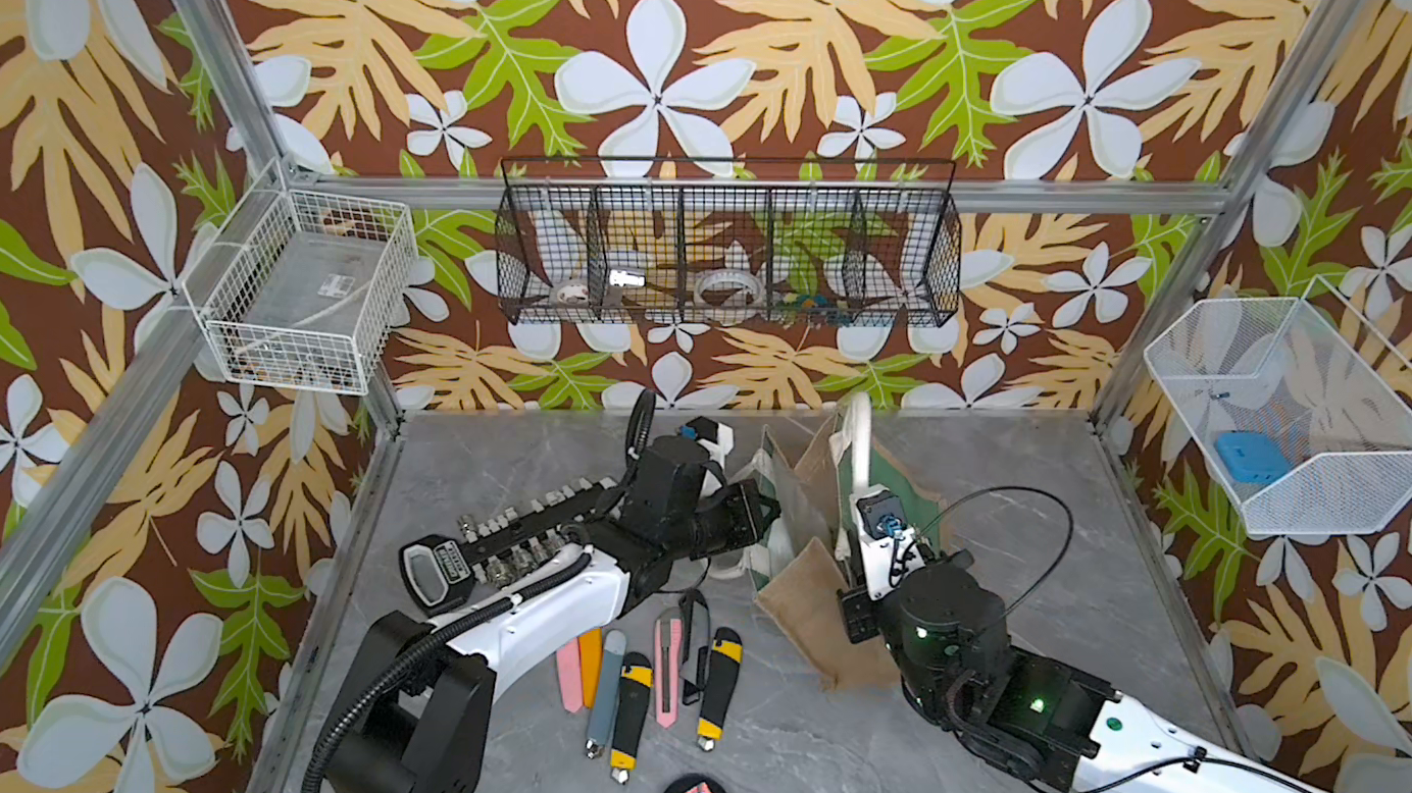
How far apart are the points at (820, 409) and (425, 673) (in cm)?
88.8
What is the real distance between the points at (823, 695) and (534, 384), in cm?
67.8
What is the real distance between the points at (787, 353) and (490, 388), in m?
0.488
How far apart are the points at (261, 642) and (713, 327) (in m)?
0.739
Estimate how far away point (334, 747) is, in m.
0.425
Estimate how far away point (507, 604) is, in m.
0.533
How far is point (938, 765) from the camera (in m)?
0.873
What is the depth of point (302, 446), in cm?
101.3
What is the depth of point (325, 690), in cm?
93.5
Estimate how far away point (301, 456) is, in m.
1.013
